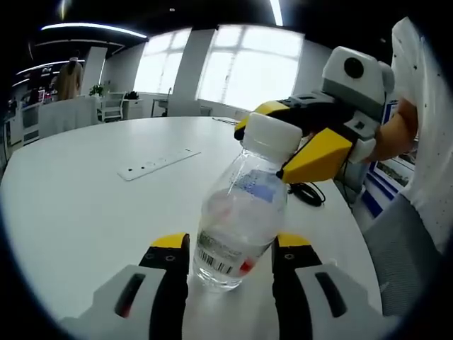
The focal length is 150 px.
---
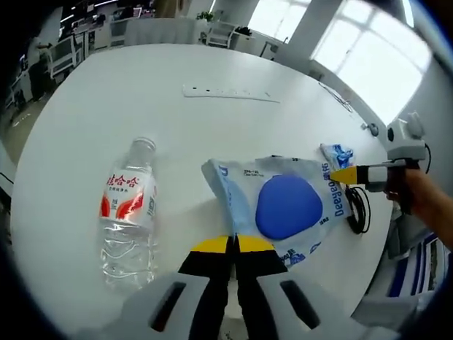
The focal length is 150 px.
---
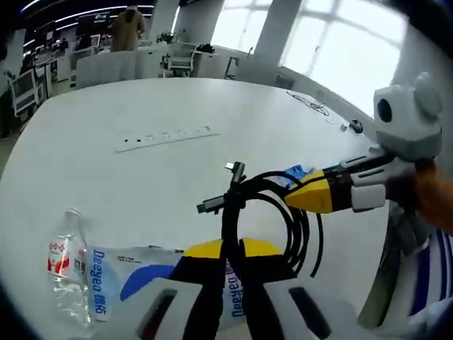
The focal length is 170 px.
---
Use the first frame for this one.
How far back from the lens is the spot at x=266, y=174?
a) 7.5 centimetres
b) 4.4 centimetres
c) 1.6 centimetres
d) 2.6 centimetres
a)
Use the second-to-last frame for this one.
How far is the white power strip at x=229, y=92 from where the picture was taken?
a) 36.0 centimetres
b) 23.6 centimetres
a)
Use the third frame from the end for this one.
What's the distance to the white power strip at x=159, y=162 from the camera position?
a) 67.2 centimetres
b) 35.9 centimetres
b)
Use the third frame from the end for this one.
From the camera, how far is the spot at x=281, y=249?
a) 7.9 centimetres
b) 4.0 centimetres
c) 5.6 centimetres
a)
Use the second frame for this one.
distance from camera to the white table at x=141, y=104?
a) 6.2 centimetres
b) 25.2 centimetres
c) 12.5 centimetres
b)
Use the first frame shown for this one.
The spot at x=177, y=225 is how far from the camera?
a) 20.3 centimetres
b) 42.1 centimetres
a)
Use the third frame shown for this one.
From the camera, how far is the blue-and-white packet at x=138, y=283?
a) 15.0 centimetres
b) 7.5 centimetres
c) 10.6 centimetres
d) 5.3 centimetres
a)
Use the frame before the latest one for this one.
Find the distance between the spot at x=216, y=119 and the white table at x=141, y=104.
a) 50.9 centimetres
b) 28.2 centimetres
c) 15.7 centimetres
c)
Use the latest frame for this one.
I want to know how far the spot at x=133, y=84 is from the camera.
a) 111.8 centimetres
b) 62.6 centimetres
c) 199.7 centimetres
b)
